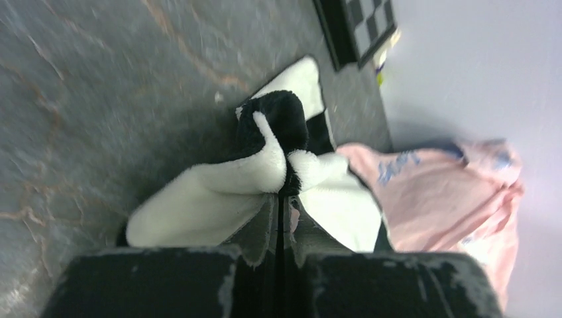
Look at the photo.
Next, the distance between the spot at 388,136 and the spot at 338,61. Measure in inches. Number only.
9.4
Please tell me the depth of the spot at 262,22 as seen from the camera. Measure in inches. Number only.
11.9
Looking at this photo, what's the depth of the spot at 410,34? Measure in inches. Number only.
18.7
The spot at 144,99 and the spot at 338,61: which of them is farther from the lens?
spot at 338,61
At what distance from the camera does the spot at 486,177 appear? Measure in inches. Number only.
19.4
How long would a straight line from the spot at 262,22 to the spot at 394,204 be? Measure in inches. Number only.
13.3
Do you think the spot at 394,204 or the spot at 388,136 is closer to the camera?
spot at 394,204
